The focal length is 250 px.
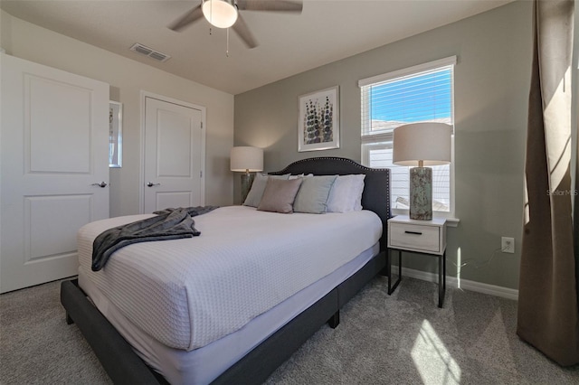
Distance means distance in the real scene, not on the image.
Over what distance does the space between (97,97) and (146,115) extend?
597 mm

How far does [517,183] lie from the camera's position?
82.4 inches

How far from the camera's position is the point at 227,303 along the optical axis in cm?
96

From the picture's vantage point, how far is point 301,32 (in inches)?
101

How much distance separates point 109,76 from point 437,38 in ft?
11.9

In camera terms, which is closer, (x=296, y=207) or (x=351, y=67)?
(x=296, y=207)

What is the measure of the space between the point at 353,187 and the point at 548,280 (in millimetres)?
1517

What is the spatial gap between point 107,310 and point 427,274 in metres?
2.62

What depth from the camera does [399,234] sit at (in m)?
2.20

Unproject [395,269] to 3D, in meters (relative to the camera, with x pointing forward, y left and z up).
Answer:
(2.73, -1.15, -0.84)

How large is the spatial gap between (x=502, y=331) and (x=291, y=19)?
2.96 m

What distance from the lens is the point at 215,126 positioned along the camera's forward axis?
417 cm

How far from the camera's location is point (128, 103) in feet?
10.3

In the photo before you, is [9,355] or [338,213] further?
[338,213]

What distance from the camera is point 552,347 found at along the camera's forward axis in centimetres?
136

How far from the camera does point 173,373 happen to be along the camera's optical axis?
34.6 inches

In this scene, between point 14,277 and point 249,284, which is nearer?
point 249,284

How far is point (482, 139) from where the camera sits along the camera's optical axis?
88.3 inches

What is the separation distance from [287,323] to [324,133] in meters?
2.49

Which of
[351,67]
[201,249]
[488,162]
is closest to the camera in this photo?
[201,249]

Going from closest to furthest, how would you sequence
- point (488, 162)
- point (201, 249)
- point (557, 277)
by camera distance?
point (201, 249), point (557, 277), point (488, 162)

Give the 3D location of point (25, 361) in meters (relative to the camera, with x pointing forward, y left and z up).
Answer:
(1.39, 1.45, -0.93)

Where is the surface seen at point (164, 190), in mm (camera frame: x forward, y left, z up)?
(3545, 1761, 32)
